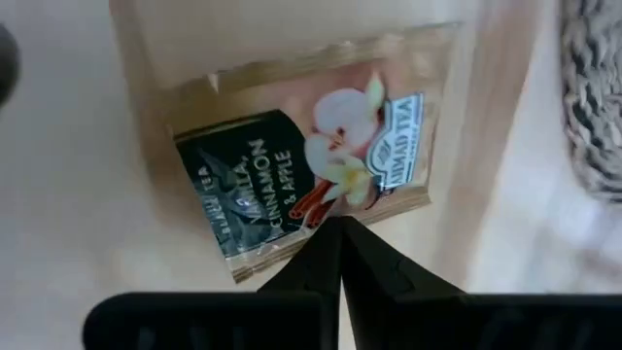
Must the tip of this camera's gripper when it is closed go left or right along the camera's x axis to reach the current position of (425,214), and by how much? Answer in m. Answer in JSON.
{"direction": "right", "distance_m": 0.032}

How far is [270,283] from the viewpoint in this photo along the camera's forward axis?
0.06 metres

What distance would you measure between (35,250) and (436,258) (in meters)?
0.13

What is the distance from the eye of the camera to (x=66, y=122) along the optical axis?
6.8 centimetres

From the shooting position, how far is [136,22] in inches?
2.56

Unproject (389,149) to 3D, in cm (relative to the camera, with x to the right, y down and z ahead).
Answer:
(2.4, -0.9, 10.0)

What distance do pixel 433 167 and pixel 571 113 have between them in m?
0.07

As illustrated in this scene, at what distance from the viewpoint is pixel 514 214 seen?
0.14 m

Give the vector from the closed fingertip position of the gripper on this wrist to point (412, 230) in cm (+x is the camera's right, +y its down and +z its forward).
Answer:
(2.7, 0.1, 0.9)

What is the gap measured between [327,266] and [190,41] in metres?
0.06

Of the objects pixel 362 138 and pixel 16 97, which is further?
pixel 362 138

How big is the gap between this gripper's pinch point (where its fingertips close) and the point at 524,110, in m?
0.08

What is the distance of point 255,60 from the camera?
0.08 meters

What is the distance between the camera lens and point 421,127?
10.1 centimetres

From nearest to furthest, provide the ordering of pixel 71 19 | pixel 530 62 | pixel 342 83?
pixel 71 19 < pixel 342 83 < pixel 530 62

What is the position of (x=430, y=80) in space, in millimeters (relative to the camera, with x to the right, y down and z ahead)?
(35, -30, 95)

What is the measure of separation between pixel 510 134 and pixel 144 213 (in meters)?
0.12

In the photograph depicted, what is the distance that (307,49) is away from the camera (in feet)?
0.26

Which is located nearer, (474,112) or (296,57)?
(296,57)

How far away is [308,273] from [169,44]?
58 millimetres

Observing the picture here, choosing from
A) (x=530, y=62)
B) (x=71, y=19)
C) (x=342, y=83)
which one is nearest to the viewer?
(x=71, y=19)

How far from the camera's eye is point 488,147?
11.5 cm

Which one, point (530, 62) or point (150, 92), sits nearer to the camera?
point (150, 92)

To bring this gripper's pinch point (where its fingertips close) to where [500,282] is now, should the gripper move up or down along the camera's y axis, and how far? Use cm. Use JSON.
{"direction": "down", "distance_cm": 3.3}

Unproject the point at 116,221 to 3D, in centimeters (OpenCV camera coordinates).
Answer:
(-5.0, 1.1, 7.9)

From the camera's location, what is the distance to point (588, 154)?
0.446 ft
